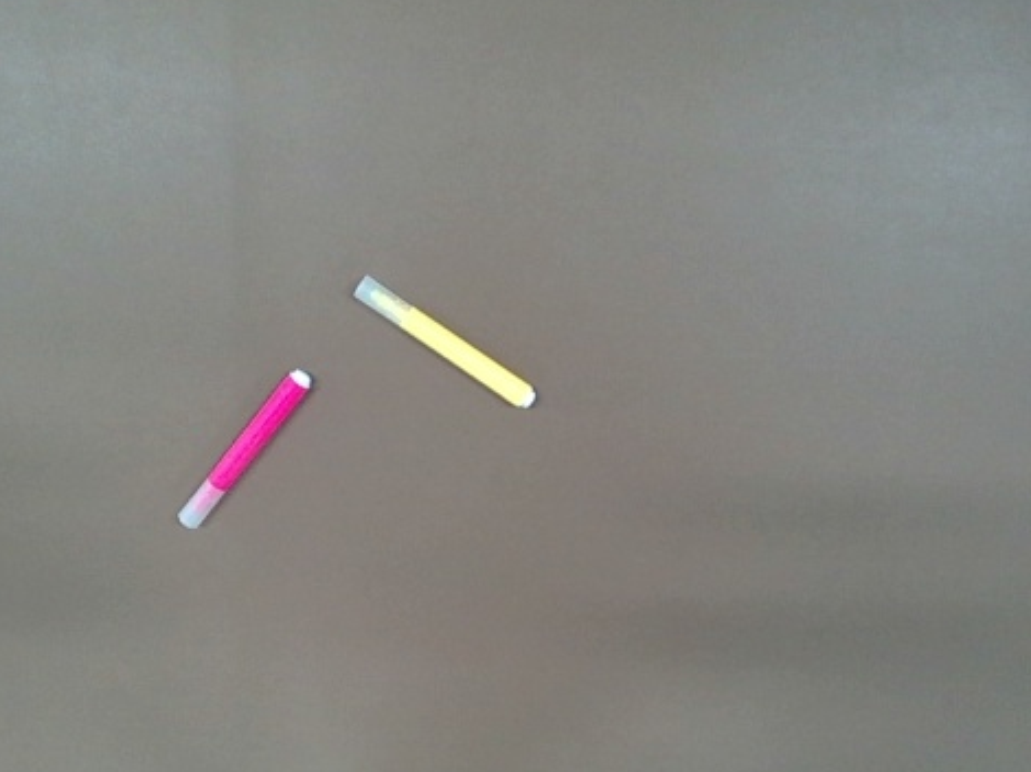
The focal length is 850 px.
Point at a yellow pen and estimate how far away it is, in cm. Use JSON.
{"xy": [374, 294], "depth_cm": 53.7}
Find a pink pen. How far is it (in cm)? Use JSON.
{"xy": [295, 387], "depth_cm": 55.7}
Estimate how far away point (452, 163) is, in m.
0.52
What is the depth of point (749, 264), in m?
0.53
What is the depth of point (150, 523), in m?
0.59
